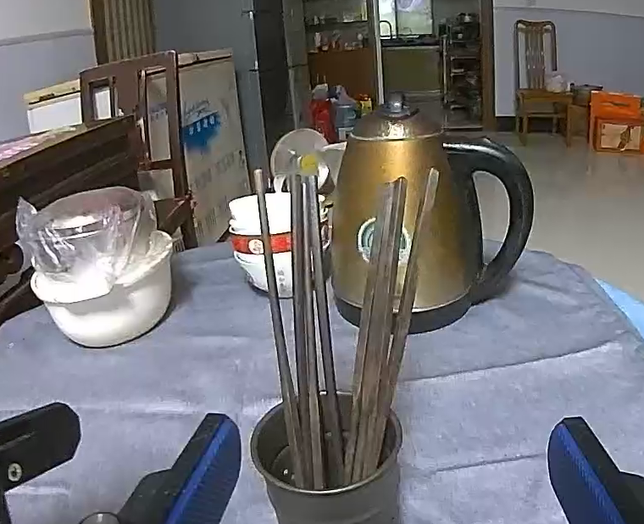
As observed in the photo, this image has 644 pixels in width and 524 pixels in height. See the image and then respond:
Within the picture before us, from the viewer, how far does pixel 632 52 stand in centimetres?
382.4

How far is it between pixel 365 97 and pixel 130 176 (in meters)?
3.836

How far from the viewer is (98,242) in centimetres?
52.1

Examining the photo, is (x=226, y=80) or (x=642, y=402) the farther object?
(x=226, y=80)

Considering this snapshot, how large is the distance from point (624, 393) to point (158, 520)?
43.2cm

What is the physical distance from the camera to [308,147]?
2.676 meters

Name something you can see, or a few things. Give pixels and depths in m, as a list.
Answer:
- dark holder [331, 510]: 0.240 m

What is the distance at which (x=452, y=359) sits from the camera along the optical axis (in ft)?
1.570

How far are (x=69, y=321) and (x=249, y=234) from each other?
23.1cm

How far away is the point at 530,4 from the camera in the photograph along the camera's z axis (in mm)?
3900

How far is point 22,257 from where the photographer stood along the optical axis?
2.351 ft

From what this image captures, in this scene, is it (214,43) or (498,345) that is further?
(214,43)

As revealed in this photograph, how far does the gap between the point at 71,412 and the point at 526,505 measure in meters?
0.297

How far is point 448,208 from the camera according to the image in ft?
1.623

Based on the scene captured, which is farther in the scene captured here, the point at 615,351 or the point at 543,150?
the point at 543,150

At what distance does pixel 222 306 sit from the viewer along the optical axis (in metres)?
0.625

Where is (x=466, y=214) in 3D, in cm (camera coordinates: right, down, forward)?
(14.4, -4.8, 50.7)

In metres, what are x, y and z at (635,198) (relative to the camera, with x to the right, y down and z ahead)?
(1.794, -0.383, 2.600)
